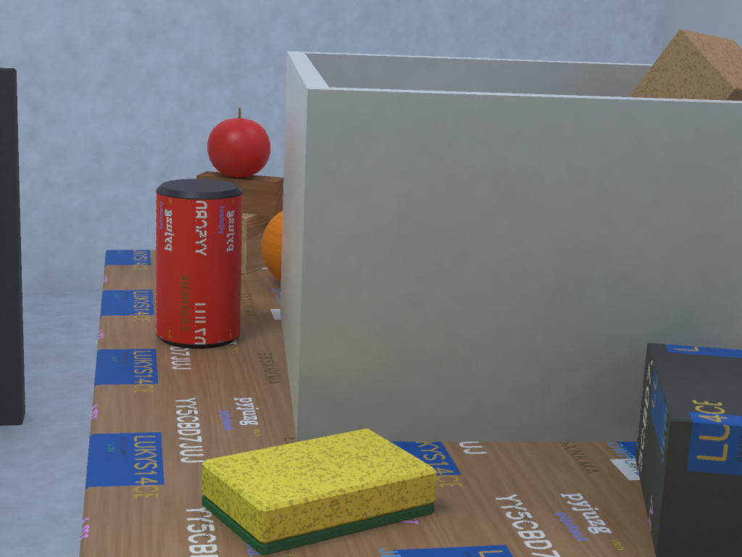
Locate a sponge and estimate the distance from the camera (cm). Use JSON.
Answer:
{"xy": [317, 489], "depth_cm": 65.3}

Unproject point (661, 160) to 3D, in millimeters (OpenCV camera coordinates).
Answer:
(178, -72, 768)

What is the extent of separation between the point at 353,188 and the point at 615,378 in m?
0.210

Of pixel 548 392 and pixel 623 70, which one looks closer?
pixel 548 392

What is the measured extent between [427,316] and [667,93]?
11.73 inches

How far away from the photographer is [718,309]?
31.36 inches

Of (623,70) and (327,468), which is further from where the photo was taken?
(623,70)

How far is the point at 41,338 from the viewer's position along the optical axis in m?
3.158

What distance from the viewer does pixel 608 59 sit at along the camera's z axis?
14.853ft

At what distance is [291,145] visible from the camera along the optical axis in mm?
919

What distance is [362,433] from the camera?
0.734 m

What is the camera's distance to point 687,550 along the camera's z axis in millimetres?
649

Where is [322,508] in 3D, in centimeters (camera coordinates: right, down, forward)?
(-2.5, 11.9, 64.9)

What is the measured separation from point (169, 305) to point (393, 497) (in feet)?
1.123

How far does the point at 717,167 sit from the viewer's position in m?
0.773

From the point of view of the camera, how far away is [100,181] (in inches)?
140.76

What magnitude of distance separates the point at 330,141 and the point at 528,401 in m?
0.209

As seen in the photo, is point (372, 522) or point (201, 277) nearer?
point (372, 522)
